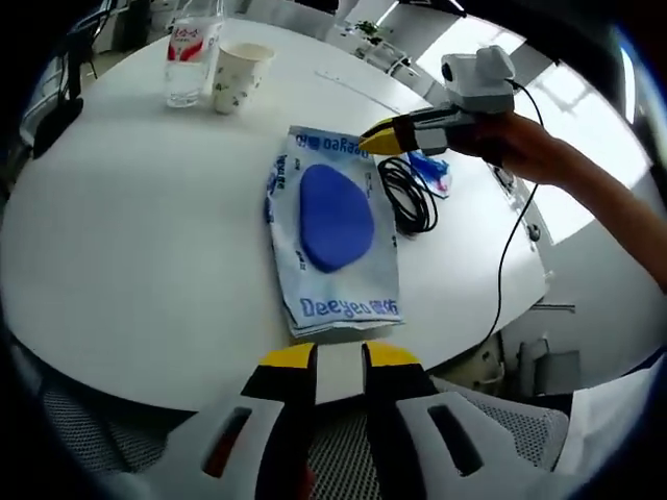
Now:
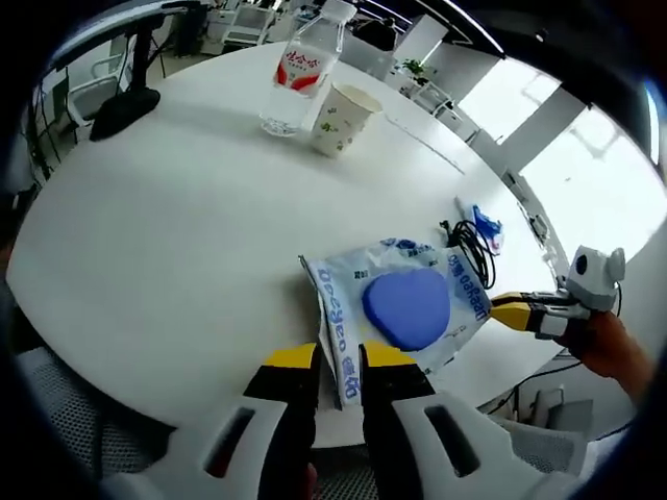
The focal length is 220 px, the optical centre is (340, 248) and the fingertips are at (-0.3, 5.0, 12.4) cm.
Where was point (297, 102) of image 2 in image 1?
[192, 72]
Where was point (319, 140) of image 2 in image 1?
[216, 100]
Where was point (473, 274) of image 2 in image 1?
[406, 216]
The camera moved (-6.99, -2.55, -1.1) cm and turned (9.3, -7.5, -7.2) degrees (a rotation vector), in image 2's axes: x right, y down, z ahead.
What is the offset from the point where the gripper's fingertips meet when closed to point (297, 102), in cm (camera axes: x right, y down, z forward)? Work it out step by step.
In image 1: (192, 72)
Lens distortion: too large to triangulate
Depth ≈ 18.9 cm
Right of the camera ≈ -4.4 cm
Down from the camera ≈ -15.1 cm
Offset = (right, down, depth) − fingertips = (-4.4, -15.1, 18.9) − (-0.3, 5.0, 12.4) = (-4.1, -20.1, 6.5) cm
Between the fingers? no
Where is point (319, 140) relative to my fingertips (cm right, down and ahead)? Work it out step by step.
In image 1: (216, 100)
Lens distortion: too large to triangulate
Depth ≈ 23.0 cm
Right of the camera ≈ -2.4 cm
Down from the camera ≈ -12.4 cm
Offset = (right, down, depth) − fingertips = (-2.4, -12.4, 23.0) − (-0.3, 5.0, 12.4) = (-2.1, -17.4, 10.6) cm
Between the fingers? no
